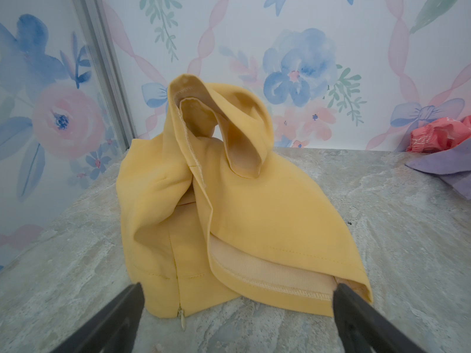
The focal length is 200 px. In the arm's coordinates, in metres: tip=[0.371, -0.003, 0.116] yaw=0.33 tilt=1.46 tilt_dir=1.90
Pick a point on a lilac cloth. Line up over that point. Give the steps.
Lilac cloth: pixel (462, 167)
Going straight down, the gripper lands: below the image
Error right in the image ≈ 0.378 m
Error up in the image ≈ 0.230 m
Image right, in the arm's axes = (cos(yaw), sin(yaw)) = (cos(0.33), sin(0.33)) = (0.946, 0.324)
Image up, in the arm's axes = (-sin(yaw), cos(yaw)) = (-0.324, 0.946)
Move = error right × image right + error up × image up = 0.378 × (0.946, 0.324) + 0.230 × (-0.324, 0.946) = (0.283, 0.340) m
Target = tip + move = (0.371, -0.003) + (0.283, 0.340) = (0.654, 0.337) m
Distance to move = √(0.283² + 0.340²) = 0.442 m
Lined up to begin with (within 0.02 m)? 0.442 ≥ 0.02, so no
